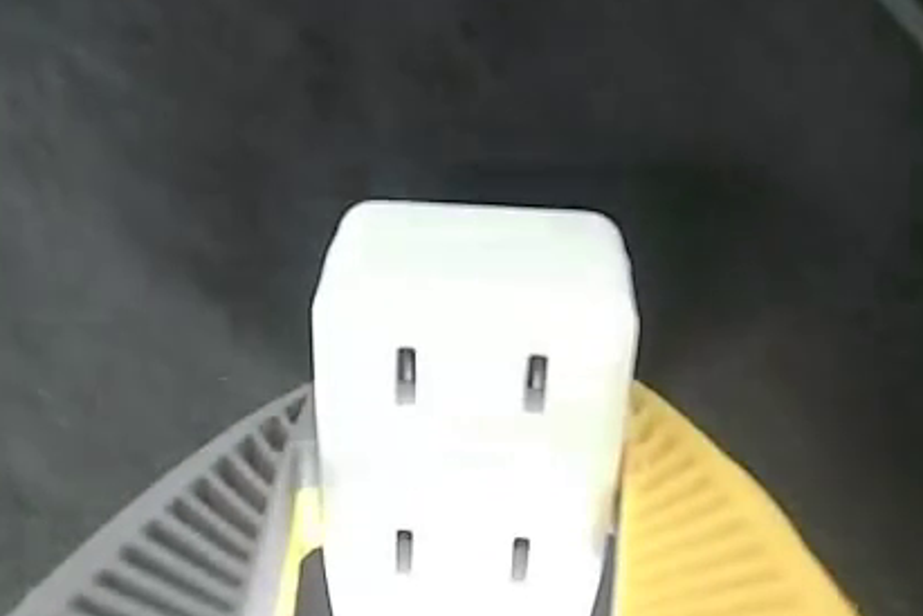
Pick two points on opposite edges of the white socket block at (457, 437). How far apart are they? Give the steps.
True size: about 3.2 cm
Opposite edges: (318, 431), (621, 446)
Size in the image = sqrt((621 - 318)^2 + (446 - 431)^2) = 303 px
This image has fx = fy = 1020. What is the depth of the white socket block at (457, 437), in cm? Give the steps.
Depth = focal length * true size / size in the image = 1020 * 3.2 / 303 = 10.8 cm
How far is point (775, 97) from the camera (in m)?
0.12
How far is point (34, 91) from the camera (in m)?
0.12
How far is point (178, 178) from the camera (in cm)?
12.5
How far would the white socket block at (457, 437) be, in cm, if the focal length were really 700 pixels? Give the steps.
Depth = focal length * true size / size in the image = 700 * 3.2 / 303 = 7.4 cm
